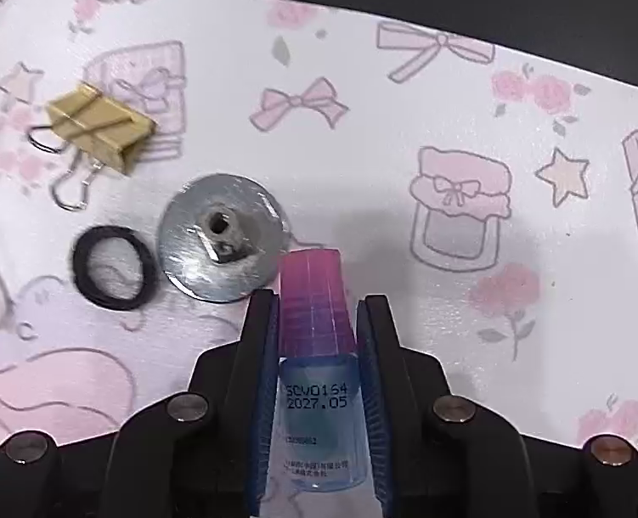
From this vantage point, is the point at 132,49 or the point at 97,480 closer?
the point at 97,480

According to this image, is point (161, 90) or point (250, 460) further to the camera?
point (161, 90)

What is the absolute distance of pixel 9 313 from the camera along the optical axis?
0.474 ft

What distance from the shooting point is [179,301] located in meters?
0.146

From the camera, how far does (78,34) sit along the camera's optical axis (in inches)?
6.14

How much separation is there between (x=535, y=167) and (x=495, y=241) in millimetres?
27

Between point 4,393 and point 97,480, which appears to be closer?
point 97,480

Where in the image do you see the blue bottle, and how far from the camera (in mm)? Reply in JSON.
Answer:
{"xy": [315, 385], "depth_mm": 110}

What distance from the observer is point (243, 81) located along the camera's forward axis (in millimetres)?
154

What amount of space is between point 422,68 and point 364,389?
10.1 centimetres

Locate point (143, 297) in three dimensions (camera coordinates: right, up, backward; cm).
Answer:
(-4.9, -1.2, -14.3)

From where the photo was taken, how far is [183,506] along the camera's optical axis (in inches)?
2.72

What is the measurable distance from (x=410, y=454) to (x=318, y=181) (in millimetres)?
92

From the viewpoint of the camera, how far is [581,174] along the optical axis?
15.0 centimetres

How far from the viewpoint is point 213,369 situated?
0.315 feet

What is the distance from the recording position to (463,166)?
0.151 m

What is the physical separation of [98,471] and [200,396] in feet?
0.071

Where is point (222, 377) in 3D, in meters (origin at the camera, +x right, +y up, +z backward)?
(-0.017, -0.022, -0.093)
